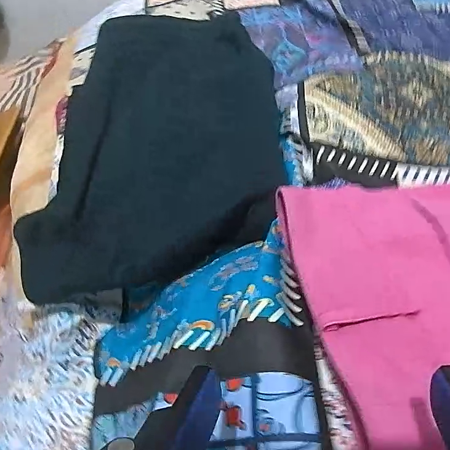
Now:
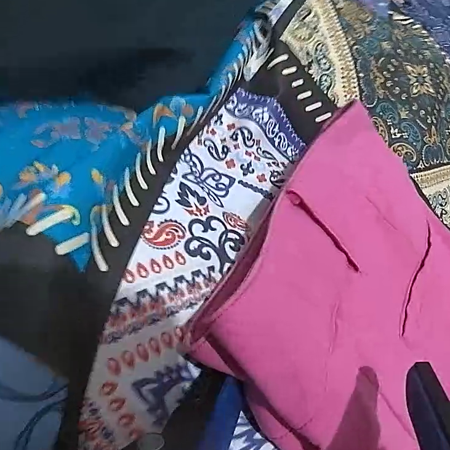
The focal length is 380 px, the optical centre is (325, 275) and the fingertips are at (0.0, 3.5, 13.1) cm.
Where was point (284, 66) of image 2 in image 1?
[326, 155]
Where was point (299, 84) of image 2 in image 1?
[343, 159]
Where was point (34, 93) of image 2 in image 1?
[182, 268]
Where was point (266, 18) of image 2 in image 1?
[292, 132]
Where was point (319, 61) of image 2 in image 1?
[344, 135]
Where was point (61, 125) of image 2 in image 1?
[223, 272]
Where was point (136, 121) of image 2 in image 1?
[268, 243]
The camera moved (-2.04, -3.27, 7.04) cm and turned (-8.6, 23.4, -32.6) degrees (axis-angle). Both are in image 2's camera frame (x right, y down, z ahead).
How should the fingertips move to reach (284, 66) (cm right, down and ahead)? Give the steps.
Match in image 1: (326, 155)
Lens distortion: too large to triangulate
Depth ≈ 19.4 cm
Right of the camera ≈ -2.4 cm
Down from the camera ≈ -12.1 cm
Offset = (right, down, depth) - fingertips = (-2.4, -12.1, 19.4) - (0.0, 3.5, 13.1) = (-2.4, -15.6, 6.3) cm
Is that point where the fingertips would close? no
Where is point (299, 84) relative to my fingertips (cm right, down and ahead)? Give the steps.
Match in image 1: (343, 159)
Lens distortion: too large to triangulate
Depth ≈ 20.4 cm
Right of the camera ≈ -1.5 cm
Down from the camera ≈ -11.3 cm
Offset = (right, down, depth) - fingertips = (-1.5, -11.3, 20.4) - (0.0, 3.5, 13.1) = (-1.5, -14.8, 7.3) cm
Is that point where the fingertips would close? no
